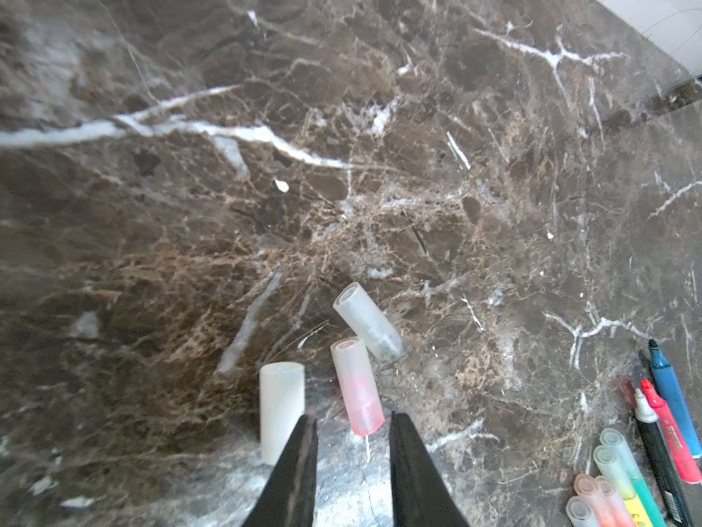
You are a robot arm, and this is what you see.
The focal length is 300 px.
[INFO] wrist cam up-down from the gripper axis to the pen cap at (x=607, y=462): down: 132 millimeters
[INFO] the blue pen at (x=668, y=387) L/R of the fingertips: right
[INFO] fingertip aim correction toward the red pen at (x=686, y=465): right: 312 millimeters; down: 194 millimeters
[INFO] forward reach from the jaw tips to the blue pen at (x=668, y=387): 135 millimeters
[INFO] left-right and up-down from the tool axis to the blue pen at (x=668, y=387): right: 296 millimeters; down: 133 millimeters
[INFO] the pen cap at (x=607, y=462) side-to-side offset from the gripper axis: right: 187 millimeters
